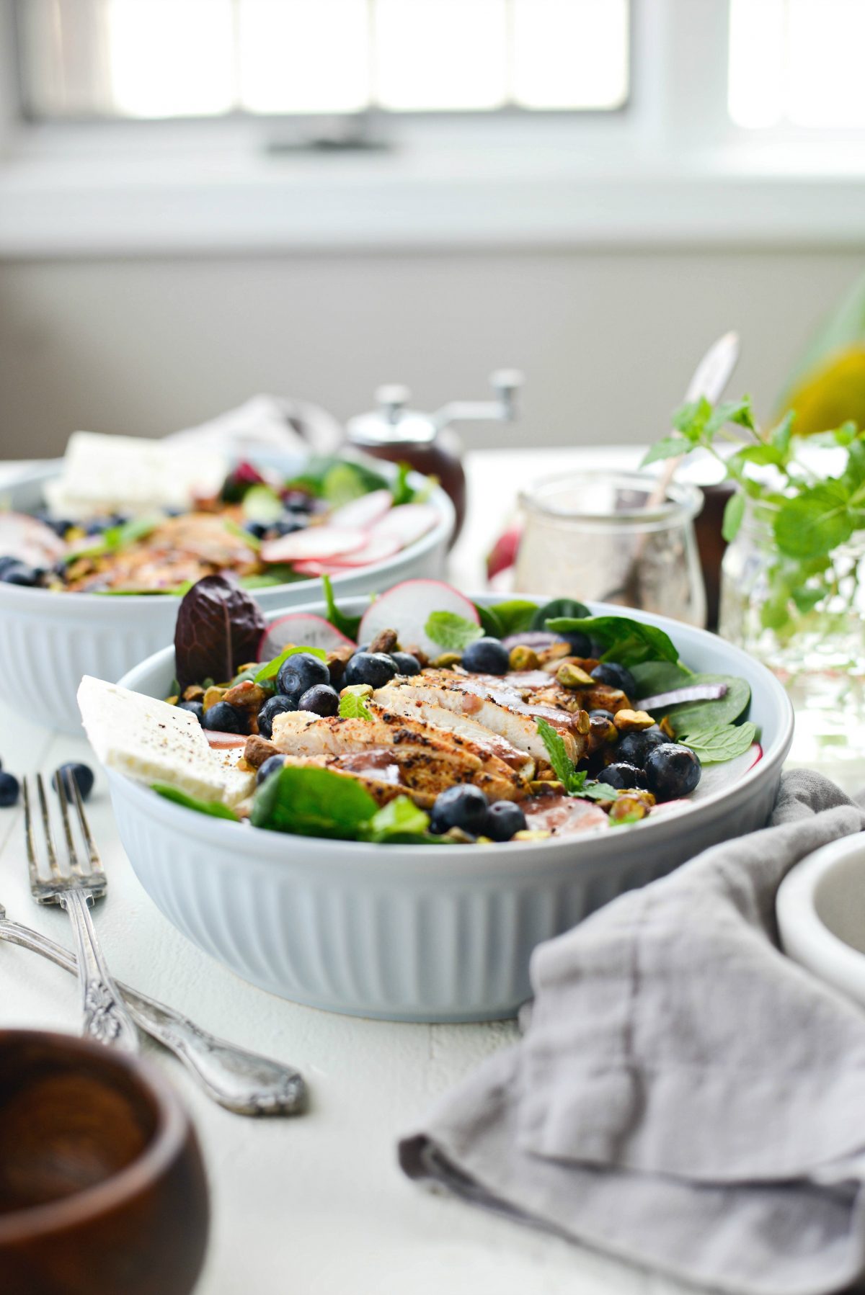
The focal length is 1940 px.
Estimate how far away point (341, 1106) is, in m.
0.51
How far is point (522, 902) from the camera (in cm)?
51.1
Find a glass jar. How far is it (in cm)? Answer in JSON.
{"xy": [613, 543], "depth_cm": 70.8}
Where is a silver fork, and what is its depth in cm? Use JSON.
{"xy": [76, 904], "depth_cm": 57.7}
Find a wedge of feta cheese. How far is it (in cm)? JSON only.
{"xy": [130, 475], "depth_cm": 86.5}
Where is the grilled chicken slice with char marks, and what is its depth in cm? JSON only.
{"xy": [397, 751], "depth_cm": 55.4}
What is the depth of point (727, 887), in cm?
50.0
